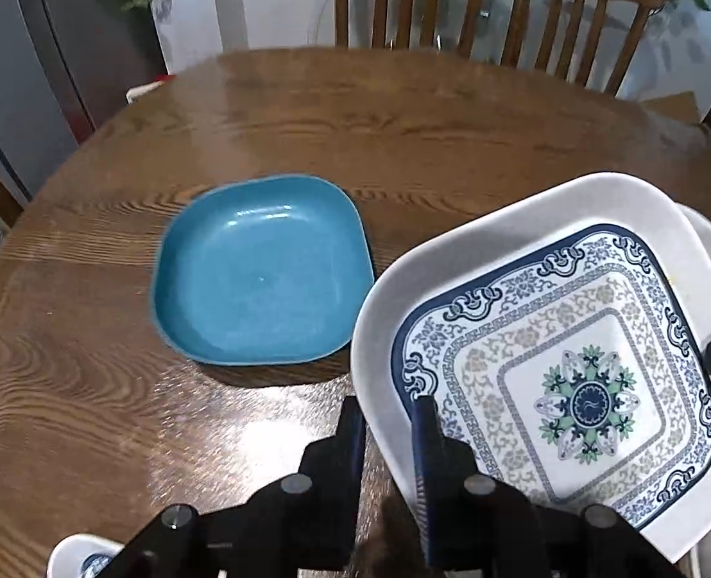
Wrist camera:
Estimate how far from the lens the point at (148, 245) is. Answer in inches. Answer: 9.9
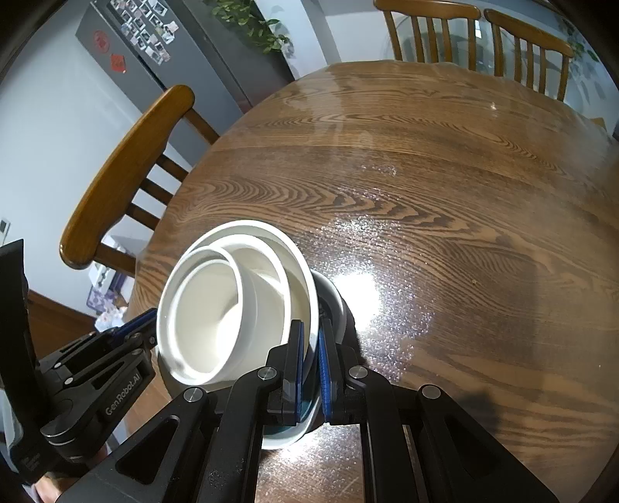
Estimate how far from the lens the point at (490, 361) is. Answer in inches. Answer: 4.8
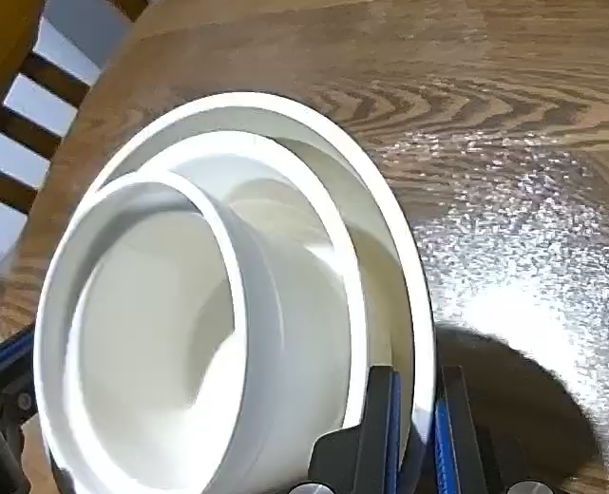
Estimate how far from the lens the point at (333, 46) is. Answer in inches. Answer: 12.4
